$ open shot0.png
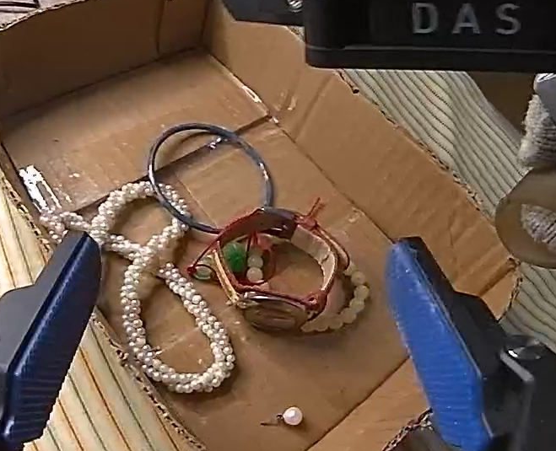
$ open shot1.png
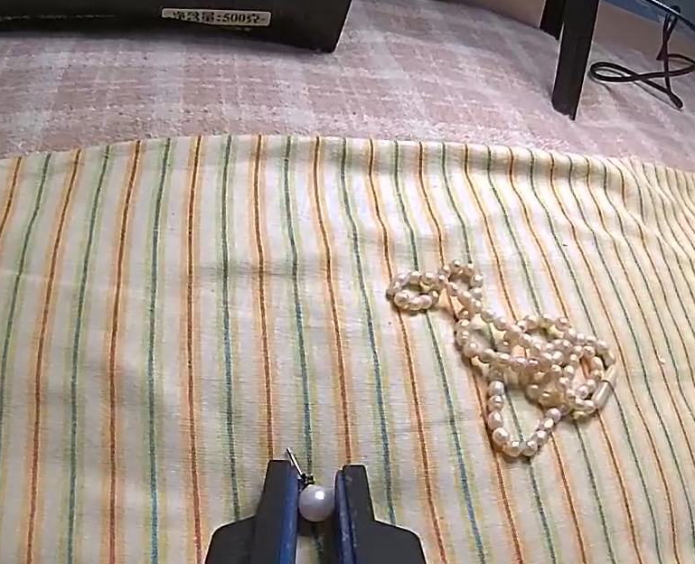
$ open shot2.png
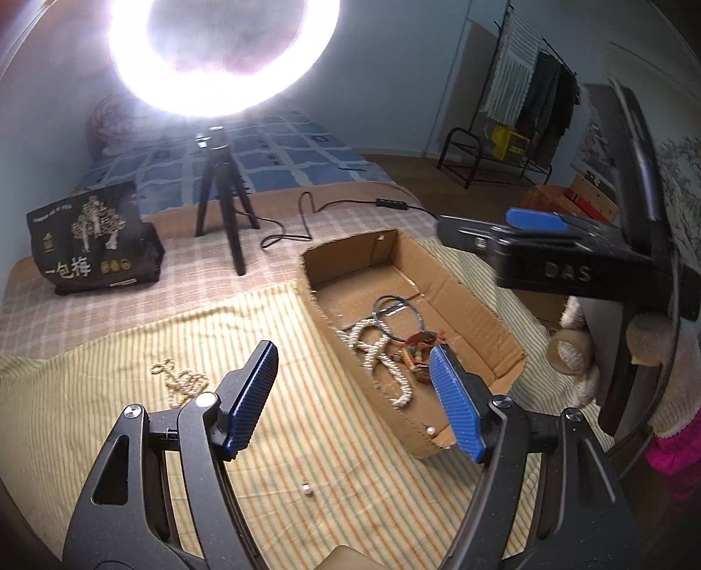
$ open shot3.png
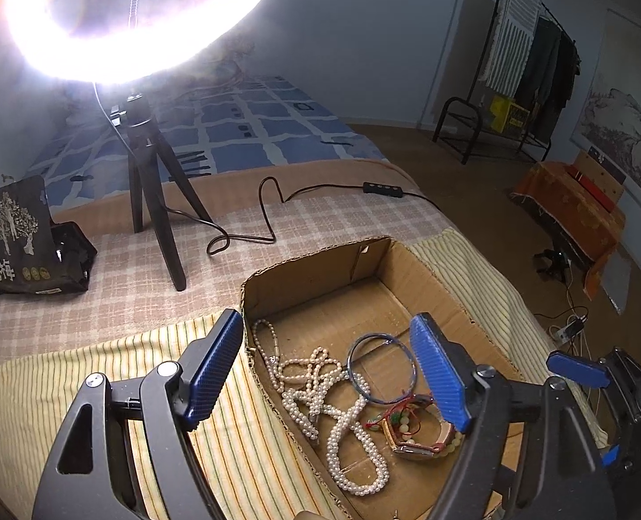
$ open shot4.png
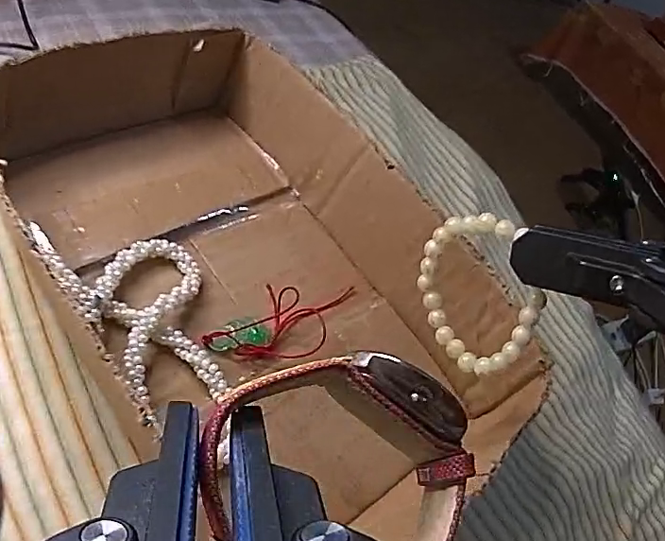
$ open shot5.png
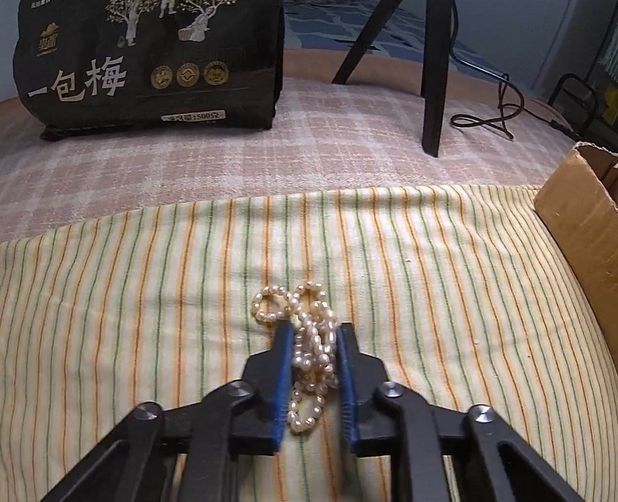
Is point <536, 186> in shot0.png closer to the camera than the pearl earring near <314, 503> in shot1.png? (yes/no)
No.
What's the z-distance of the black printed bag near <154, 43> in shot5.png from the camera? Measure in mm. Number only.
144
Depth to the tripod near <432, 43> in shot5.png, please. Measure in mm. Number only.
176
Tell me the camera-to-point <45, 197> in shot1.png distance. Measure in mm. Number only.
146
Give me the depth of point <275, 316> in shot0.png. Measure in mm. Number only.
238
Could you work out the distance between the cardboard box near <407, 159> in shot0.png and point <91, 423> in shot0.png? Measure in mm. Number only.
202
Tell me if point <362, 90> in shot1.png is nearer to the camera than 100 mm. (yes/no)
No.
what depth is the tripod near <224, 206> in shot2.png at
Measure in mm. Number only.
322
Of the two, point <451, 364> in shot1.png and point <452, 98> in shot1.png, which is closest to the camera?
point <451, 364> in shot1.png
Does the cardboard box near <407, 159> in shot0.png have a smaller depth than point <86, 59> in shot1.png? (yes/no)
No.
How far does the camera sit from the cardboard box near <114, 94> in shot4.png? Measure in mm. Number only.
288
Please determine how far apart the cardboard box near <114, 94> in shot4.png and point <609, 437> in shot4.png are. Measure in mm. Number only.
371
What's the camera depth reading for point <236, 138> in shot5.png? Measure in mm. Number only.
191
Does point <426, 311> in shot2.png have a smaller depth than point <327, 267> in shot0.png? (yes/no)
No.
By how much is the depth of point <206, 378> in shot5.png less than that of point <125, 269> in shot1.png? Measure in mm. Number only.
35
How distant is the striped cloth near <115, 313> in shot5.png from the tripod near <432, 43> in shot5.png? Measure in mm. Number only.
265
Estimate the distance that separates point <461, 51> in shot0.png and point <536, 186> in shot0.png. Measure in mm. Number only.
80
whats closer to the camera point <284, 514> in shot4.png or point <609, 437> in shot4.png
point <284, 514> in shot4.png
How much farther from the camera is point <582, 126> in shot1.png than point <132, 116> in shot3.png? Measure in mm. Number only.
81
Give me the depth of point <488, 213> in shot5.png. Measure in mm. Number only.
169
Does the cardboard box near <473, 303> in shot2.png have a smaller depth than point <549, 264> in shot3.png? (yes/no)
Yes.
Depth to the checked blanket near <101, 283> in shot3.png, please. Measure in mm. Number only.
247
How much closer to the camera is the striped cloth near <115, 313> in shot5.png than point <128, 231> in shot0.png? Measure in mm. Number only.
147
